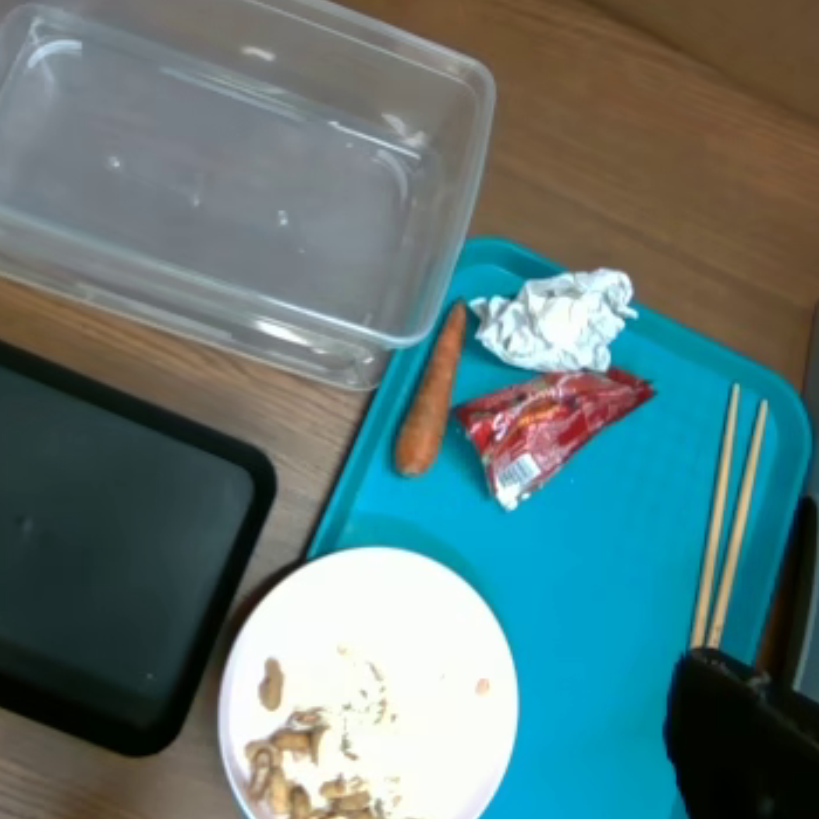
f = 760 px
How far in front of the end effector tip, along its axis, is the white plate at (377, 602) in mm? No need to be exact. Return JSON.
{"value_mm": 306}
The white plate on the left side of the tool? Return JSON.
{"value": false}
